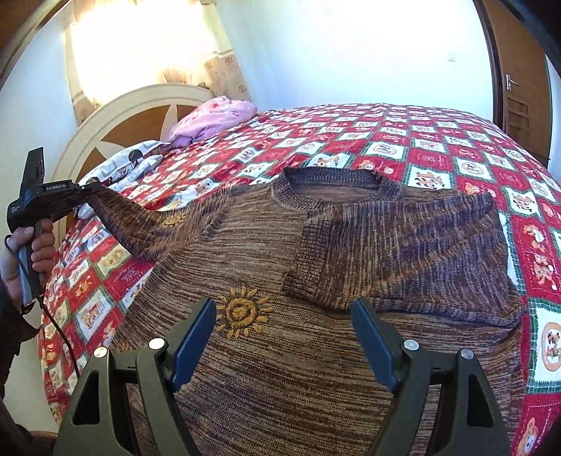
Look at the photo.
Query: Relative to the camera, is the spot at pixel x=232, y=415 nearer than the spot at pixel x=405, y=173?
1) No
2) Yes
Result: 2
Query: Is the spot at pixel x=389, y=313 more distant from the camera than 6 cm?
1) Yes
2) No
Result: 1
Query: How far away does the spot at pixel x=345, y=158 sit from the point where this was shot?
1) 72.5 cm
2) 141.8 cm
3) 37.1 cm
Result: 3
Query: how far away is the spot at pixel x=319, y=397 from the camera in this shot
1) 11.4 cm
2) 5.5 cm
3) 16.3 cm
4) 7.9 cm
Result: 1
